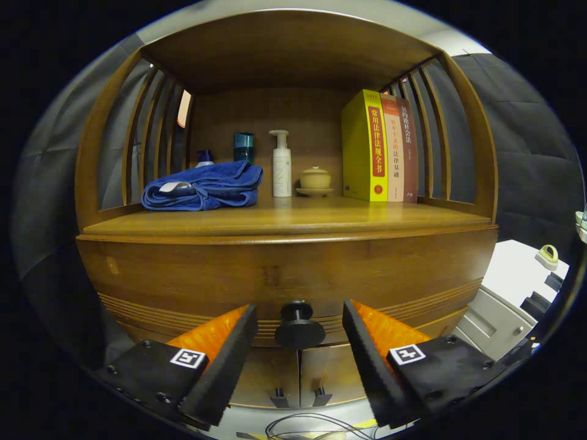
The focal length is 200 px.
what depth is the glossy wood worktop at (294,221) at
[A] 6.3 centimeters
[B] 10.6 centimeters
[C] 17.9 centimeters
[C] 17.9 centimeters
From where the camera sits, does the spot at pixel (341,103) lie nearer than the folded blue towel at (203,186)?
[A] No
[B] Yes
[A] No
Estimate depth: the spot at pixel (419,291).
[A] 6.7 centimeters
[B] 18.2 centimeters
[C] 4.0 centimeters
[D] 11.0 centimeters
[B] 18.2 centimeters
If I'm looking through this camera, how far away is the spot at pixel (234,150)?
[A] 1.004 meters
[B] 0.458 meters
[B] 0.458 meters
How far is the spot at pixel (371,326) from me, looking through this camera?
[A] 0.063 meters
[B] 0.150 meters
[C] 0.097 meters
[C] 0.097 meters
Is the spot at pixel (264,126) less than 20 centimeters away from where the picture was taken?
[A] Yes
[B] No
[B] No
